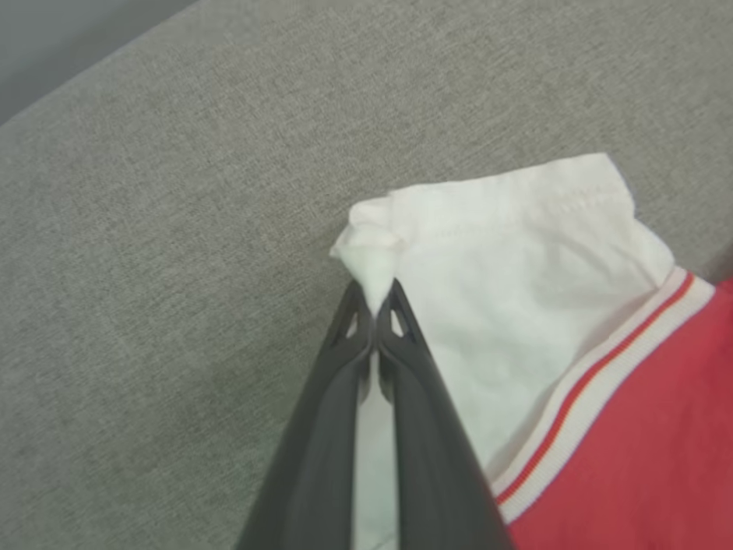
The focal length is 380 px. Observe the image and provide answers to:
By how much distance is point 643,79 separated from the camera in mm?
143

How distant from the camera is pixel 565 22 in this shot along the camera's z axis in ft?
0.472

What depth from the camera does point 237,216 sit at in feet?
0.432

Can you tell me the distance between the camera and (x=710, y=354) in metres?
0.133

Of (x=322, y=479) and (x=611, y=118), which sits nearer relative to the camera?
(x=322, y=479)

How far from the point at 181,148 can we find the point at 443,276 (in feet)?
0.345

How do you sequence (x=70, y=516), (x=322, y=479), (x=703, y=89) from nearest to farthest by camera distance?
1. (x=322, y=479)
2. (x=70, y=516)
3. (x=703, y=89)

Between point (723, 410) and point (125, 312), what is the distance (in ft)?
0.702

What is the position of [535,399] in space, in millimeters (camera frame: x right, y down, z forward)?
(59, 44, 134)

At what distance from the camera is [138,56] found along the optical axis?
5.57 inches

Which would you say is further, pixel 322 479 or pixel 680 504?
pixel 680 504

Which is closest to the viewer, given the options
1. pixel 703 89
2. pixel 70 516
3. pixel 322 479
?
pixel 322 479

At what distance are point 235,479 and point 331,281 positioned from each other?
0.241ft

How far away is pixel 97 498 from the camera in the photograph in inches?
4.87

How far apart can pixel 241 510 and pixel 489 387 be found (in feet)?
0.307

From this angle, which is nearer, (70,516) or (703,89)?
(70,516)

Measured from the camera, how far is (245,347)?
0.421 feet

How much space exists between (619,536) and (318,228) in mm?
150

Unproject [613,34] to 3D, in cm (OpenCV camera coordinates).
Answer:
(9.8, -9.5, 14.4)

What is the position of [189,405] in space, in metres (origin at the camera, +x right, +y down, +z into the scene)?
(-0.059, 0.044, 0.126)

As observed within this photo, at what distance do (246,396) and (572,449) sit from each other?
11.0 centimetres

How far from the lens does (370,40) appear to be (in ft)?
0.462

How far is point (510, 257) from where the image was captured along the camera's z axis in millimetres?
133
